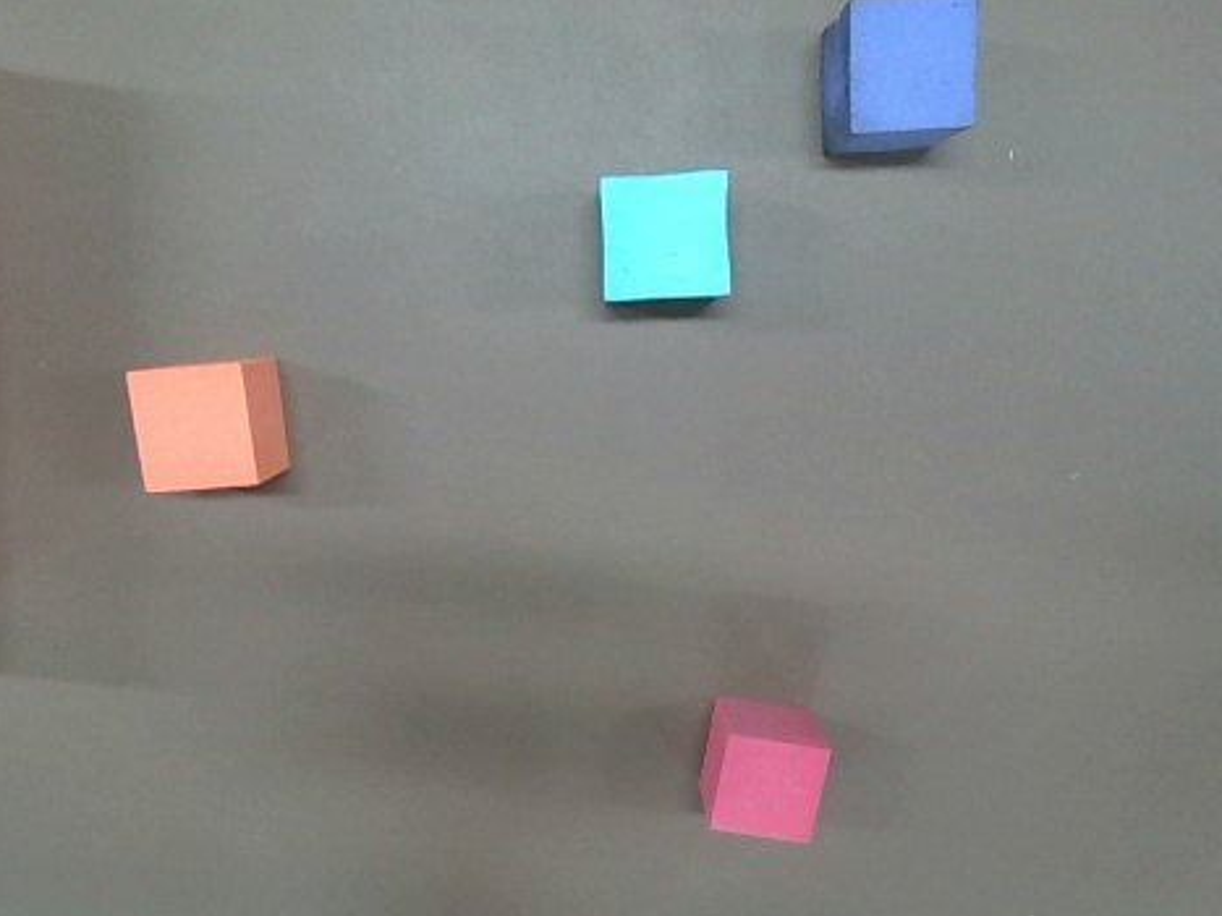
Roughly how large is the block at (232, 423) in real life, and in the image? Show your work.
Real span ≈ 7.7 cm
Opposite edges: (136, 435), (284, 417)
Span in pixels = √((284 − 136)² + (435 − 417)²) = 149 px
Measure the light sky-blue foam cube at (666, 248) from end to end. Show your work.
Real span ≈ 5.7 cm
Opposite edges: (663, 175), (669, 298)
Span in pixels = √((669 − 663)² + (298 − 175)²) = 123 px
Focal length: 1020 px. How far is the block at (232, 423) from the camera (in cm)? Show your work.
Distance = focal length × real span ÷ span in pixels = 1020 × 7.7 ÷ 149 = 52.7 cm
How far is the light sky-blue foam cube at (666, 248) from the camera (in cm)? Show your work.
Distance = focal length × real span ÷ span in pixels = 1020 × 5.7 ÷ 123 = 47.3 cm
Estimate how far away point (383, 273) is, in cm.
55.0
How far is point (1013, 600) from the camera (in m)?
0.596
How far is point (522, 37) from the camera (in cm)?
51.9
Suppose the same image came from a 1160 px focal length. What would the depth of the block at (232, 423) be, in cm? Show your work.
Distance = focal length × real span ÷ span in pixels = 1160 × 7.7 ÷ 149 = 59.9 cm
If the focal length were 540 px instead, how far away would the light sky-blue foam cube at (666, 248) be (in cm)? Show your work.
Distance = focal length × real span ÷ span in pixels = 540 × 5.7 ÷ 123 = 25.0 cm
